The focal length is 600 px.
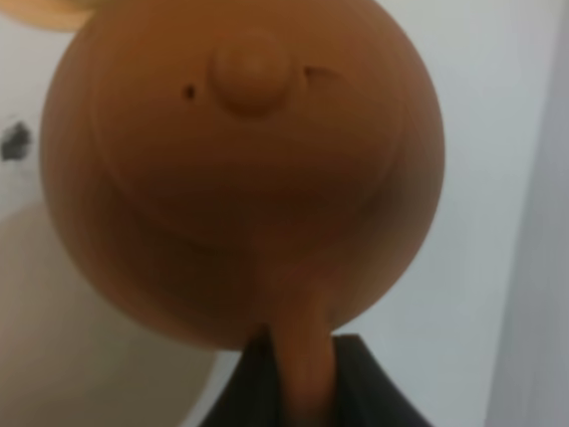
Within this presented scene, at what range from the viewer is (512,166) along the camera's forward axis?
0.397 meters

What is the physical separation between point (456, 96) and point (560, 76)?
0.425 ft

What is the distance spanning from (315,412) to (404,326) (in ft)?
0.852

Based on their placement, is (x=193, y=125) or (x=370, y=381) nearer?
(x=370, y=381)

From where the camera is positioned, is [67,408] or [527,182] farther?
[527,182]

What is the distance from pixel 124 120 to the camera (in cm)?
13.7

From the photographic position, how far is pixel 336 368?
102 mm

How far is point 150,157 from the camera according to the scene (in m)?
0.136

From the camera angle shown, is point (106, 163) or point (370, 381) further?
point (106, 163)

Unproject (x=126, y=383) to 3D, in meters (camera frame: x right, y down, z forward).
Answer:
(-0.058, 0.062, 0.222)

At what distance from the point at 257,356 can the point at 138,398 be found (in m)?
0.138

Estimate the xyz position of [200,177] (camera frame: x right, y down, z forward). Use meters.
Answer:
(-0.019, -0.008, 0.136)

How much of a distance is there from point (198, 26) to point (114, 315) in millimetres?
114

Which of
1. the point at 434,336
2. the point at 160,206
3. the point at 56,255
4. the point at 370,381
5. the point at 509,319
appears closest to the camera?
the point at 370,381

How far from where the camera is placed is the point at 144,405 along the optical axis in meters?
0.229

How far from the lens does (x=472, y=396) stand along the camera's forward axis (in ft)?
1.377

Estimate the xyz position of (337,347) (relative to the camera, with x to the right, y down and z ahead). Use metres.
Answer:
(0.009, 0.024, 0.108)

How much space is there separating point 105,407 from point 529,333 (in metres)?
0.340

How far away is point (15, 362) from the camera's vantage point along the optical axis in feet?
0.626

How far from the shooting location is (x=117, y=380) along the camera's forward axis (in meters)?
0.219

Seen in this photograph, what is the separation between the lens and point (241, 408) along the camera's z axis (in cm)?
8.9

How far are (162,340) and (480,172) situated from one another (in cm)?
22.9

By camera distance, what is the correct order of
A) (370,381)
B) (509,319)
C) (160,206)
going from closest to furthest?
1. (370,381)
2. (160,206)
3. (509,319)
